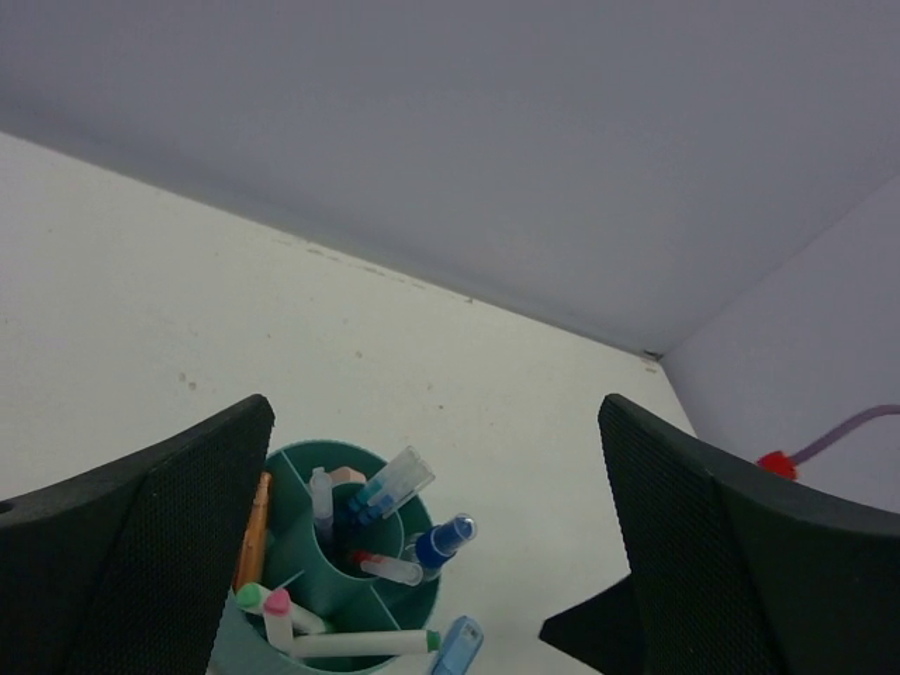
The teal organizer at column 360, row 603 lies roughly twenty-four centimetres from the fingertips.
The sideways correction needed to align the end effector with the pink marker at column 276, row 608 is eight centimetres to the left.
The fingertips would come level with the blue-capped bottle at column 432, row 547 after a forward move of five centimetres.
